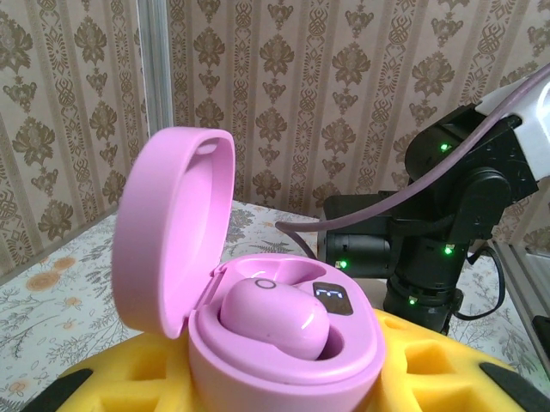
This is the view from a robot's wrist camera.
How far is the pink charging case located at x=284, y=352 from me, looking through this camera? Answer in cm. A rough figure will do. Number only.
6

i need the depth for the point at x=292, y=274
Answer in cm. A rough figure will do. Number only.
10

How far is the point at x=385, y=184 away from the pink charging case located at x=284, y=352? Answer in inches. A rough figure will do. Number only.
26

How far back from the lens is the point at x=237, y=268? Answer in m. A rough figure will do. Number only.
0.09

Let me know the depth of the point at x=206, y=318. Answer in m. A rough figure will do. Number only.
0.07

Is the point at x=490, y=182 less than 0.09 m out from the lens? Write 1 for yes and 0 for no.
0

